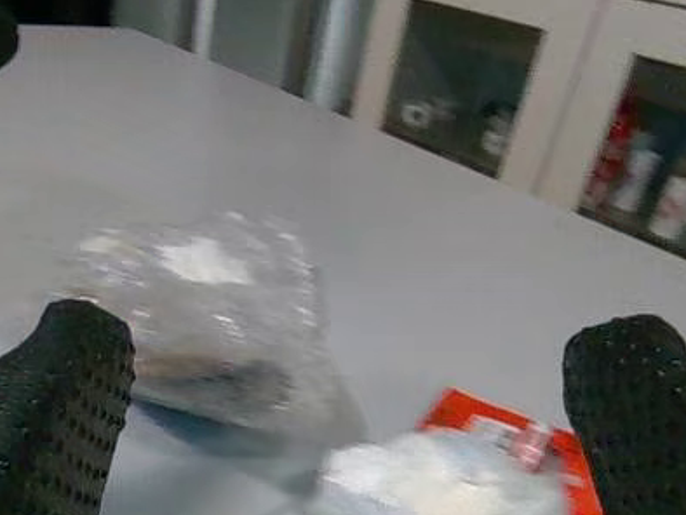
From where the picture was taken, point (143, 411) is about 25.4 cm away.
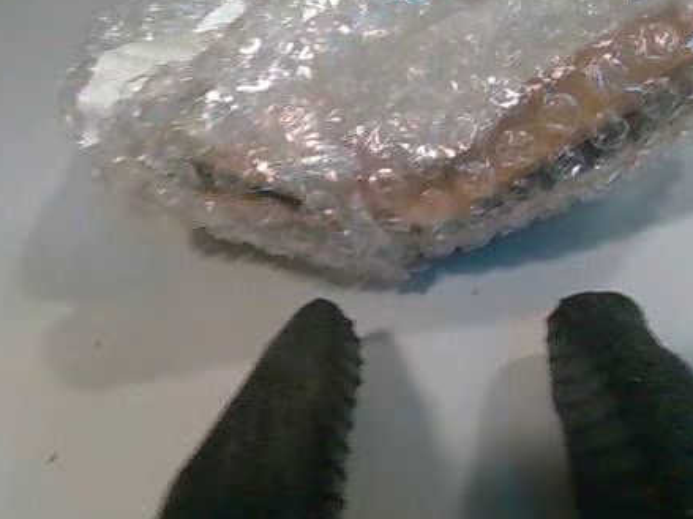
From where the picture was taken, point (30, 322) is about 13.0 cm away.
